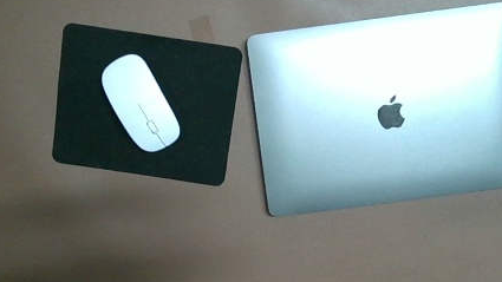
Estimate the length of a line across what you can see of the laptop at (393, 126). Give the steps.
Real size ≈ 21.0 cm
Opposite edges: (380, 18), (403, 200)
Size in pixels = sqrt((403 - 380)^2 + (200 - 18)^2) = 183 px
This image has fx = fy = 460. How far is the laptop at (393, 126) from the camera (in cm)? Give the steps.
Distance = focal length * real size / size in pixels = 460 * 21.0 / 183 = 52.8 cm
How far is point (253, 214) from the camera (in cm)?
55.2
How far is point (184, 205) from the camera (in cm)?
55.1
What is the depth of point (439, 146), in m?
0.530
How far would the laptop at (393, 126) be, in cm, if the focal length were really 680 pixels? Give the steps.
Distance = focal length * real size / size in pixels = 680 * 21.0 / 183 = 78.0 cm
